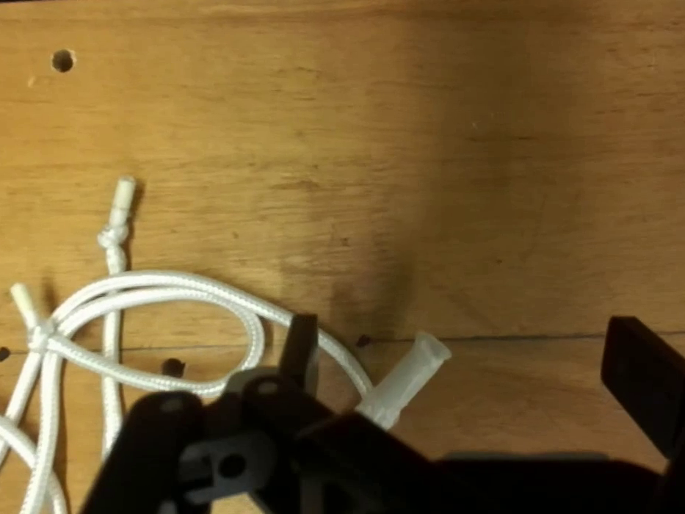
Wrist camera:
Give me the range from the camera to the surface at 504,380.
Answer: About 20.9 centimeters
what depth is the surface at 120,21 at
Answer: About 22.1 centimeters
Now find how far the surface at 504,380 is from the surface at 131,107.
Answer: About 18.5 centimeters
